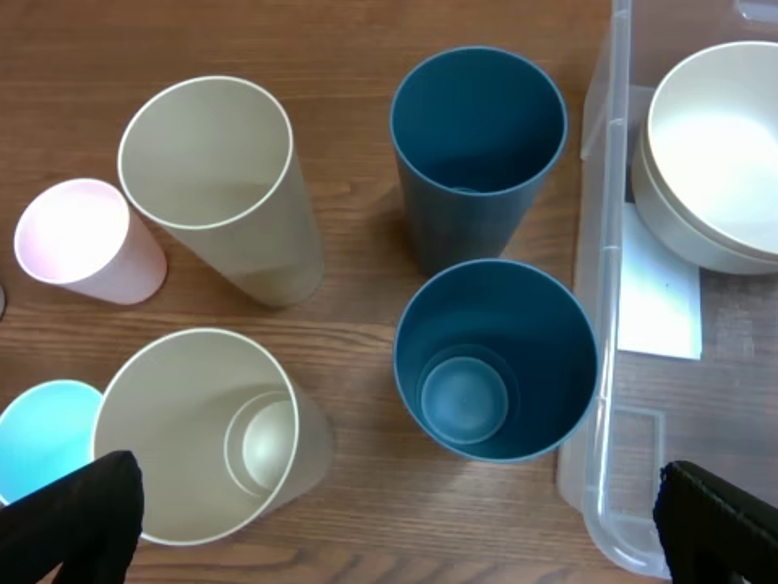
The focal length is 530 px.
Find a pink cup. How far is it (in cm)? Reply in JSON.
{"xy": [86, 249], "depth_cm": 36.6}
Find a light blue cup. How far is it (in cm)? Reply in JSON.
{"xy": [39, 443], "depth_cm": 33.6}
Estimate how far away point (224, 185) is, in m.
0.356
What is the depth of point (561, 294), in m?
0.241
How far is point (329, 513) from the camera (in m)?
0.366
